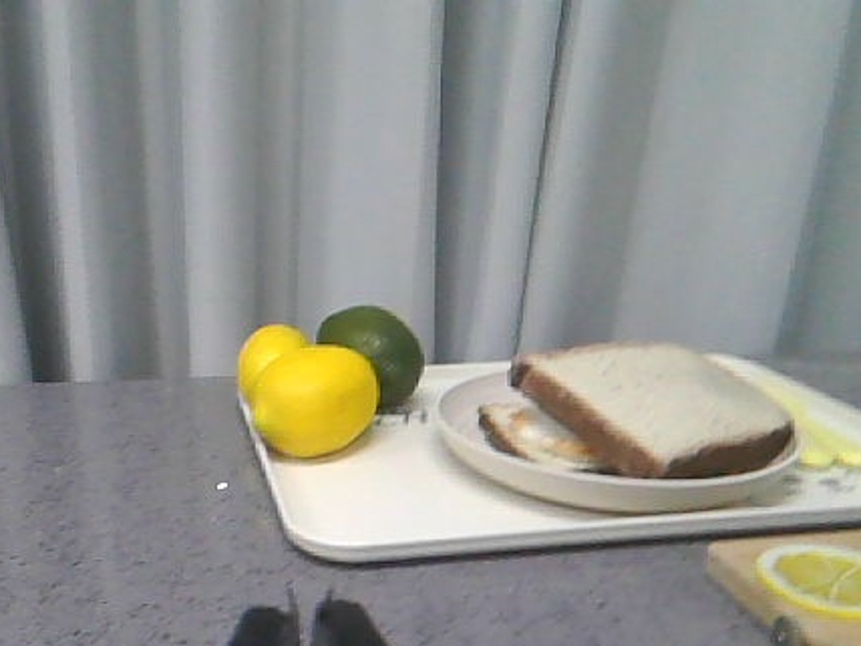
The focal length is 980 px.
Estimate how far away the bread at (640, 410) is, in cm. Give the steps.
Actual size ≈ 13.5 cm
Edges: (546, 410), (783, 410)
Size in the image = 783 - 546 = 237 px
Depth = focal length · actual size / size in the image = 980 · 13.5 / 237 = 55.8 cm
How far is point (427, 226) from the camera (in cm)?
71.9
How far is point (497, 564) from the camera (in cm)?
46.1
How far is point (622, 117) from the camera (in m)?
0.740
